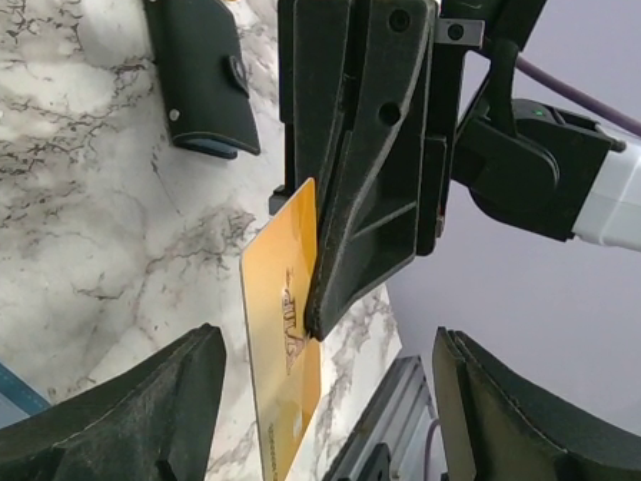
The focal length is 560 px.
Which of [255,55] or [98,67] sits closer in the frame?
[98,67]

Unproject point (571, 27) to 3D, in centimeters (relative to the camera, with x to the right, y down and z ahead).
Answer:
(27.8, -23.5, 61.5)

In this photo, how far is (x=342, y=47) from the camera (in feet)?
0.67

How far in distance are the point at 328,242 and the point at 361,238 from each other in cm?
2.9

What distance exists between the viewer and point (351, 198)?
7.37 inches

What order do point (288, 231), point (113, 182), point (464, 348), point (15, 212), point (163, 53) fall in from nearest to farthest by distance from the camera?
1. point (464, 348)
2. point (288, 231)
3. point (15, 212)
4. point (113, 182)
5. point (163, 53)

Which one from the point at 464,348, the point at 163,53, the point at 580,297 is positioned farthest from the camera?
the point at 580,297

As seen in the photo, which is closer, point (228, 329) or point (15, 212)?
point (15, 212)

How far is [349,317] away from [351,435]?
0.12 m

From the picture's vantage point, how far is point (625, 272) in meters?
0.64

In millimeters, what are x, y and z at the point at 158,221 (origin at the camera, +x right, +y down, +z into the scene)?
(-89, -10, 316)

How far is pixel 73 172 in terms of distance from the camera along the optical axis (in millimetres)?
266

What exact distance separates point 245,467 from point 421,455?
39.4cm

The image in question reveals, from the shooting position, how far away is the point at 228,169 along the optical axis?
40.1cm

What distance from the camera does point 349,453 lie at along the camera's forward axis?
47.9cm

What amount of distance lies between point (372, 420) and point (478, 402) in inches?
18.86

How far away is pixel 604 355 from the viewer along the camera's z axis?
26.30 inches

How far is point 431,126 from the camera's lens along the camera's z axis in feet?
0.77

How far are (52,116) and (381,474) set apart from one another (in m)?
0.41

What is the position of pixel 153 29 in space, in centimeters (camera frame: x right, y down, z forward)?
(-9.9, -12.6, 34.7)

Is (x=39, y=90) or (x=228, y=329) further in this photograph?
(x=228, y=329)

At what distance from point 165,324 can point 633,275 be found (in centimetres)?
56.7

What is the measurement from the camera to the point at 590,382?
68.0 cm
